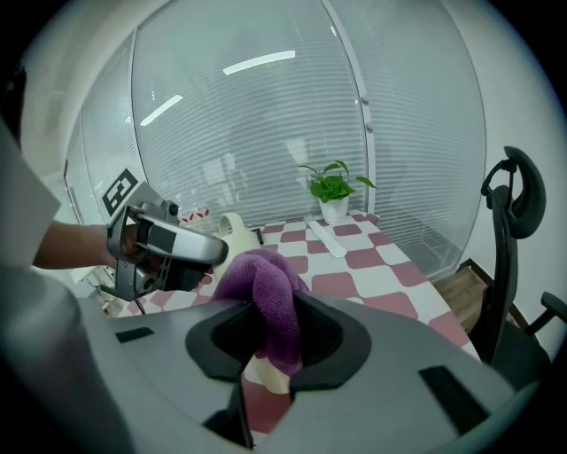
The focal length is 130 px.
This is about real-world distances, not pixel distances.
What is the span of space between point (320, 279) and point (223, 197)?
1.751 feet

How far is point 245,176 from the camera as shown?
0.542 metres

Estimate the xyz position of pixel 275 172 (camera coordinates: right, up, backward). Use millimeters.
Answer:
(-26, 214, -528)

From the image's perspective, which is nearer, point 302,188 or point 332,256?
point 332,256

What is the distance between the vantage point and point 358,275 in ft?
0.802

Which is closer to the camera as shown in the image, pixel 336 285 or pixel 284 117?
pixel 336 285

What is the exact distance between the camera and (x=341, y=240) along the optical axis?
36.5 centimetres

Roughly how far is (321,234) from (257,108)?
0.527 meters

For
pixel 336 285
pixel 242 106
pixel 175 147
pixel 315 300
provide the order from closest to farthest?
pixel 315 300 → pixel 336 285 → pixel 242 106 → pixel 175 147

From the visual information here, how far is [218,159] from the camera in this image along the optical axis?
513mm

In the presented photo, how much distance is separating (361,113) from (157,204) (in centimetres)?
67.0

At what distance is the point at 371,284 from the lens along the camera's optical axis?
217 millimetres

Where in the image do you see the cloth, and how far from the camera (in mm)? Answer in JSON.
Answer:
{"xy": [263, 285], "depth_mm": 86}

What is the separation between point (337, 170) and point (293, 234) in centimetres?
30.0

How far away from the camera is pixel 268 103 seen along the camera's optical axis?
1.336 ft

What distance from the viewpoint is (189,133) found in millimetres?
461

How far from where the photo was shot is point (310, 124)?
436mm

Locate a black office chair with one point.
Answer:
[508,231]

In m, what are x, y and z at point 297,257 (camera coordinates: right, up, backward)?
(0.042, -0.087, -0.344)
